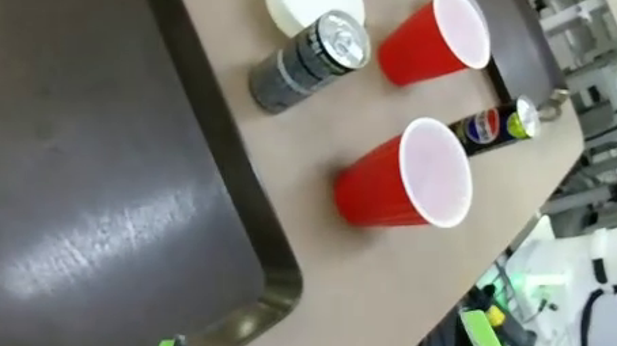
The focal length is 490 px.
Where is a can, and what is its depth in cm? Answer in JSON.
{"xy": [333, 46], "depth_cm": 36.9}
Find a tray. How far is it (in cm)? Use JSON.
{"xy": [74, 215], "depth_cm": 32.3}
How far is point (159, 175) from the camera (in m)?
0.37
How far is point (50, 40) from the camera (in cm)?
34.2
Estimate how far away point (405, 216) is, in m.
0.41
